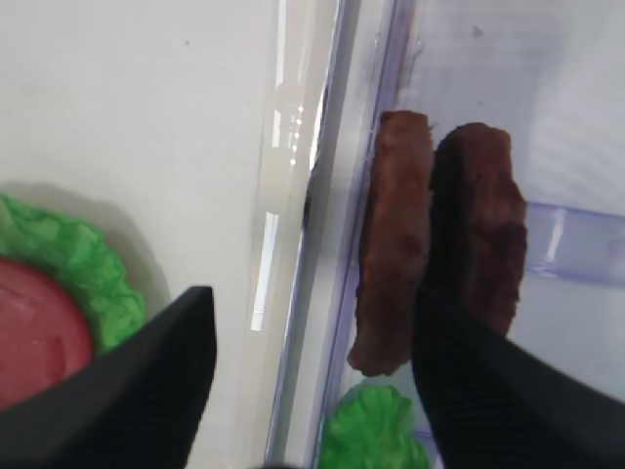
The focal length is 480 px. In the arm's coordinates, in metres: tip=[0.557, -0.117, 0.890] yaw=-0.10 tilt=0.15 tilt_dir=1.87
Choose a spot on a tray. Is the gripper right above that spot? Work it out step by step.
Tray: at (284, 196)
Where the gripper would land: (325, 220)
Offset right in the picture ≈ -0.019 m
Offset up in the picture ≈ 0.011 m
Picture right, in the arm's axes = (cos(yaw), sin(yaw)) = (cos(-0.10), sin(-0.10)) = (0.995, -0.100)
Picture up, in the arm's axes = (-sin(yaw), cos(yaw)) = (0.100, 0.995)
Move = offset right * picture right + offset up * picture up = -0.019 * (0.995, -0.100) + 0.011 * (0.100, 0.995) = (-0.018, 0.013) m
Goal = tip + move = (0.557, -0.117) + (-0.018, 0.013) = (0.539, -0.104) m
Distance to move = sqrt((-0.018)^2 + 0.013^2) = 0.022 m
Lined up (within 0.02 m)? 0.022 >= 0.02, so no
